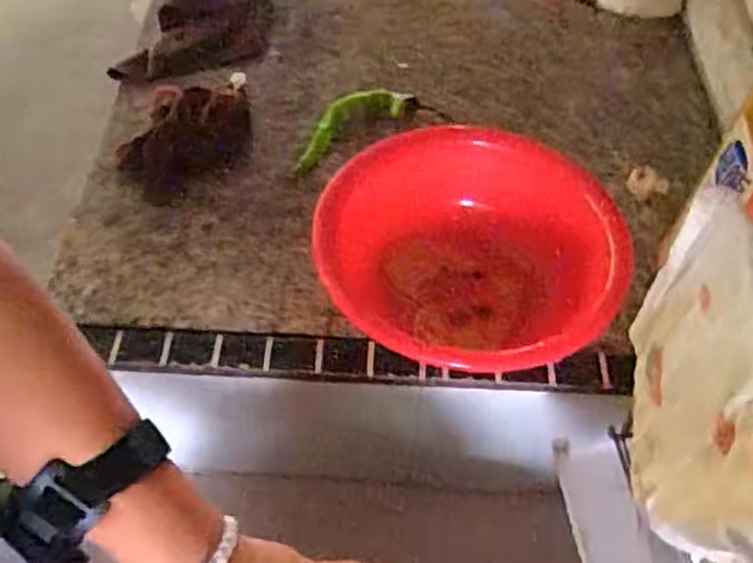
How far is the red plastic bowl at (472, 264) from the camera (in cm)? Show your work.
Edge pixels: (312, 250), (633, 250)
True size: about 25.7 cm
Size in the image = 633 - 312 = 321 px
Focal length: about 740 px
Distance from the camera = focal length * true size / size in the image = 740 * 25.7 / 321 = 59.2 cm
